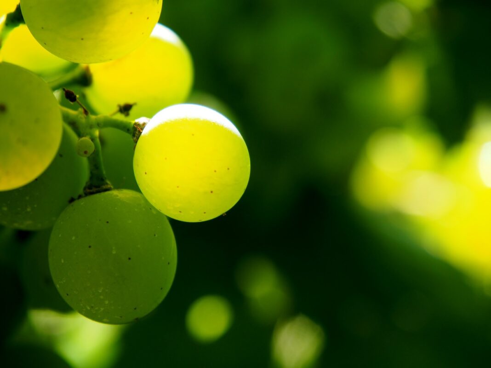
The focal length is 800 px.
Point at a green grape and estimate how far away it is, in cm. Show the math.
Position in the image: (113, 256)
Endpoints: (102, 192), (123, 322)
Span in the image = sqrt((123 - 102)^2 + (322 - 192)^2) = 132 px
Actual span ≈ 1.6 cm
Distance from the camera = focal length * actual span / span in the image = 800 * 1.6 / 132 = 9.7 cm
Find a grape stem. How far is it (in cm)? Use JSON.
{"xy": [92, 132], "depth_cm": 9.8}
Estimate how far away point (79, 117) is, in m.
0.099
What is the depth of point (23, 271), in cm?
11.9
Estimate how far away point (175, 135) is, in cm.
8.9
